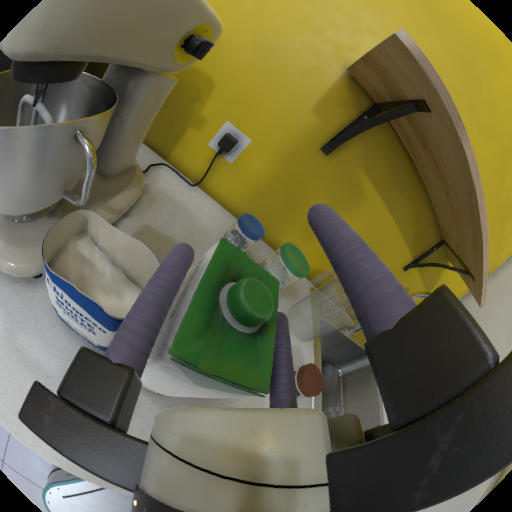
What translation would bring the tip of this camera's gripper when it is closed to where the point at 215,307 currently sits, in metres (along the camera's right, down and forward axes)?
(-0.024, 0.021, -0.040)

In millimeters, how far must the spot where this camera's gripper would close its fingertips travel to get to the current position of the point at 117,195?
281

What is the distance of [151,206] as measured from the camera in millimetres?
355

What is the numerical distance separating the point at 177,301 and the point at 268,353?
0.209 ft

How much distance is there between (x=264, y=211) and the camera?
1.741 feet

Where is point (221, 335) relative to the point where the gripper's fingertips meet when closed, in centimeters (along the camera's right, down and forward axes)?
(-2.0, 3.3, -4.8)

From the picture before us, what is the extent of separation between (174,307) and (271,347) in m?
0.06

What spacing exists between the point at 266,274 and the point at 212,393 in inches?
3.67

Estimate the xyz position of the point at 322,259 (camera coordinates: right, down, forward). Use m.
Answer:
(0.206, 0.011, 0.599)

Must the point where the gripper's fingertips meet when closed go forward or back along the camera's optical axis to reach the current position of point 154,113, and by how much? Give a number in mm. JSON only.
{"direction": "forward", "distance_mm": 105}

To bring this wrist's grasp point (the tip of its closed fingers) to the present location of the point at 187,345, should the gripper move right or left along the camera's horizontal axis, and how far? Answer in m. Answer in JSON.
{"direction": "left", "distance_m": 0.032}

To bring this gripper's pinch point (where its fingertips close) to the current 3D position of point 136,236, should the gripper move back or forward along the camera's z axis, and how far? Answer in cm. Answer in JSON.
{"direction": "forward", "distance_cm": 15.6}

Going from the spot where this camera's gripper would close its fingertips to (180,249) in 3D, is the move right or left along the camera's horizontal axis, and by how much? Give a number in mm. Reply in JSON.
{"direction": "left", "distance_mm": 49}

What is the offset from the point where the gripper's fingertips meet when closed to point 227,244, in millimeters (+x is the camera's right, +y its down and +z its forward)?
(-22, -14, -3)

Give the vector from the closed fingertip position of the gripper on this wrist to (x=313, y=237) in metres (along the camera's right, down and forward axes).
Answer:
(0.162, -0.059, 0.416)

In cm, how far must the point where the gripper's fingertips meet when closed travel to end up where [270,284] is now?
1.8

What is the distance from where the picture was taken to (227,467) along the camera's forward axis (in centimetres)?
2.1

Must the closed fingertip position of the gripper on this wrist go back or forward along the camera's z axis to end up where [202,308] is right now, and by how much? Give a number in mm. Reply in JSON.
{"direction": "back", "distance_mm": 46}

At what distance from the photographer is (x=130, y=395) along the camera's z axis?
0.05m

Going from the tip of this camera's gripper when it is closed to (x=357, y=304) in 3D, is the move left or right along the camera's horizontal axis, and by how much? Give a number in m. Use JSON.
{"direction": "right", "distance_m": 0.026}
